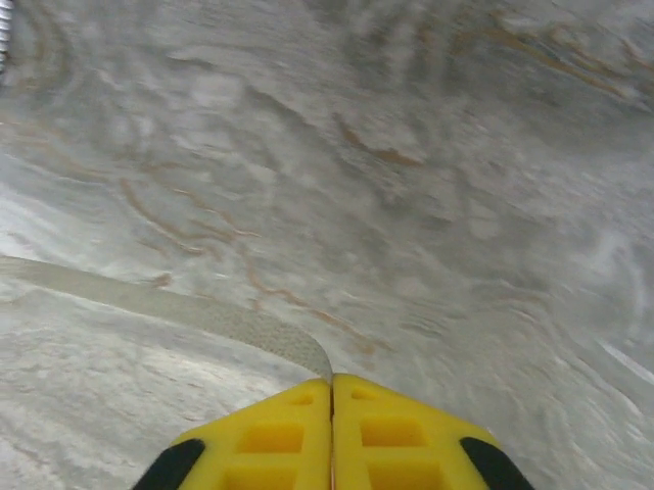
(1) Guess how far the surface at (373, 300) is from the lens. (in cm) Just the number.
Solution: 16.7
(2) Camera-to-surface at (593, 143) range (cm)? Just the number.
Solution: 14.8
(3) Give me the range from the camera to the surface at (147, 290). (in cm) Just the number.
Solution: 18.6
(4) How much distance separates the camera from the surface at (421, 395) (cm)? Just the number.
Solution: 16.6
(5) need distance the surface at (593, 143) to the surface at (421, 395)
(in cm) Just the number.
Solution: 11.9
